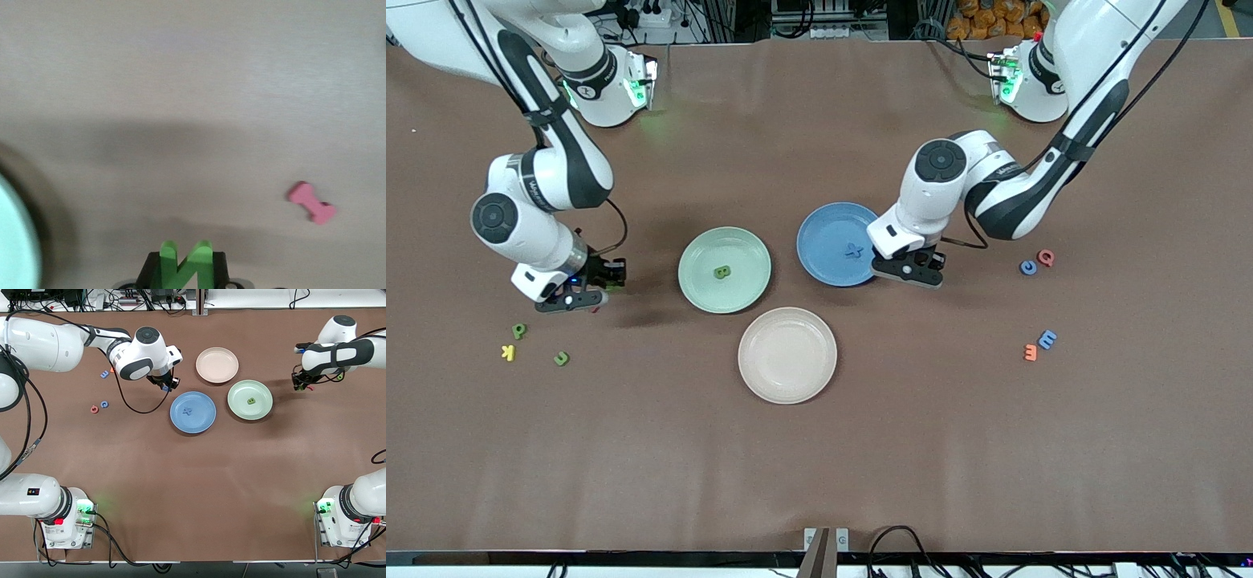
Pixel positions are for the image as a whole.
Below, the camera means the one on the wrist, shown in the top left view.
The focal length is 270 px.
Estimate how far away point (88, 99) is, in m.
0.193
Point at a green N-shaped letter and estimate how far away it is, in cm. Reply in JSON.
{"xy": [185, 267], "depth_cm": 14.6}
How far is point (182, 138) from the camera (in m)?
0.194
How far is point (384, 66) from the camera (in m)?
0.175
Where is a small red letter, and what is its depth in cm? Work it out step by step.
Position in the image: (313, 202)
Edges: (293, 186), (329, 220)
Apparent span = sqrt((329 - 293)^2 + (220 - 186)^2) = 50 px
Real span ≈ 3.5 cm
Depth = focal length * real span / apparent span = 270 * 3.5 / 50 = 18.9 cm
